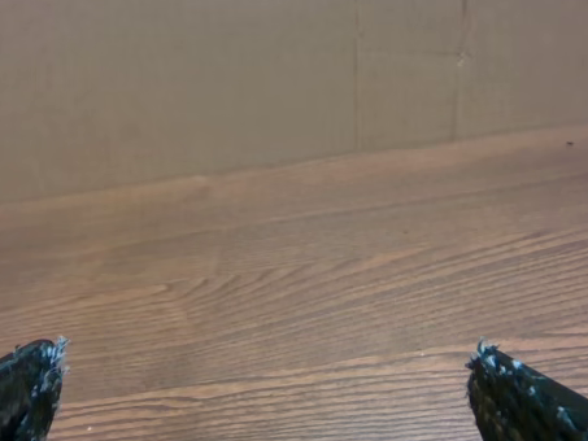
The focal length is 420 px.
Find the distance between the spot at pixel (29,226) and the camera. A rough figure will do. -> 53 cm
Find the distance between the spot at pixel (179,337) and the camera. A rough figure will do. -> 34 cm
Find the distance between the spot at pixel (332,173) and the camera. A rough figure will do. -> 58 cm
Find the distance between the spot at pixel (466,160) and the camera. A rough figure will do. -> 58 cm
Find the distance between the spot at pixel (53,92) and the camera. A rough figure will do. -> 54 cm
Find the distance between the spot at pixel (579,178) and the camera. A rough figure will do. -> 51 cm
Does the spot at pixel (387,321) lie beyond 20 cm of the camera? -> Yes
